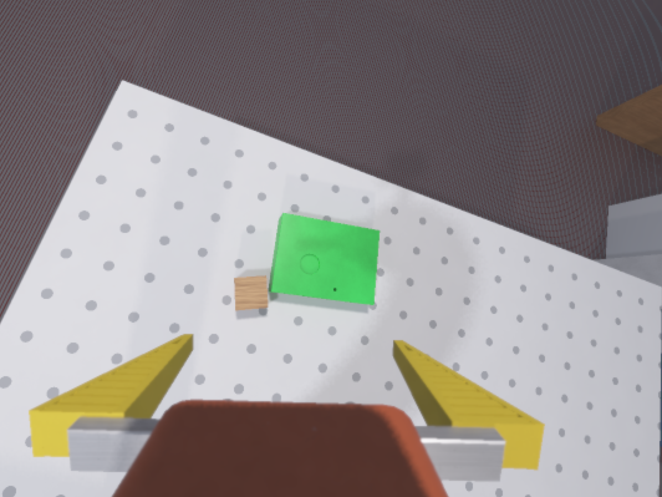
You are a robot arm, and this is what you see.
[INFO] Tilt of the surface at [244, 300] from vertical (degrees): 90
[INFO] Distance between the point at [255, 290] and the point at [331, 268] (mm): 109
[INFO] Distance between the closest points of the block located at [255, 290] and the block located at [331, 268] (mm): 5
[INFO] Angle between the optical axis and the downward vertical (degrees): 19
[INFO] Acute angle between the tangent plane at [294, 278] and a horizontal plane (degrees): 0
